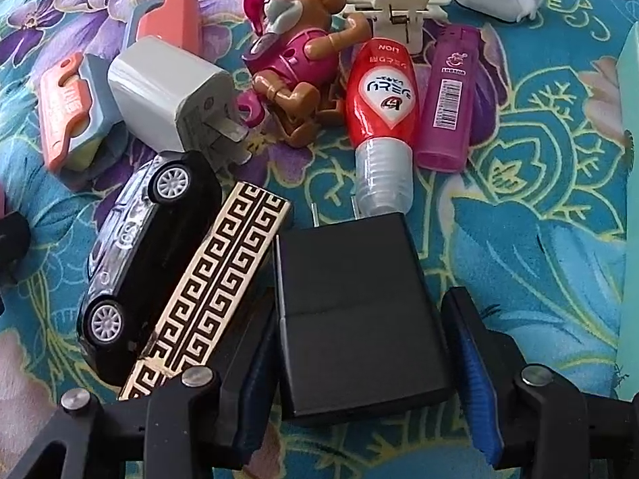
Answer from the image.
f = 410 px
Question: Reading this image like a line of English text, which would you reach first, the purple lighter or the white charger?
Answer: the white charger

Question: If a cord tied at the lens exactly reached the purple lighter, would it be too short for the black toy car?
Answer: no

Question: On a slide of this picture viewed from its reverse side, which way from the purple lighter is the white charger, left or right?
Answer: right

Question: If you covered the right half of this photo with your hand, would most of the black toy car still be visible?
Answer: yes

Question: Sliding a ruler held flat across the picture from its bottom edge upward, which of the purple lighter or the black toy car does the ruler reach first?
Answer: the black toy car

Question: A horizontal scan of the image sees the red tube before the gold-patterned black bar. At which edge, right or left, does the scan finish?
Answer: left

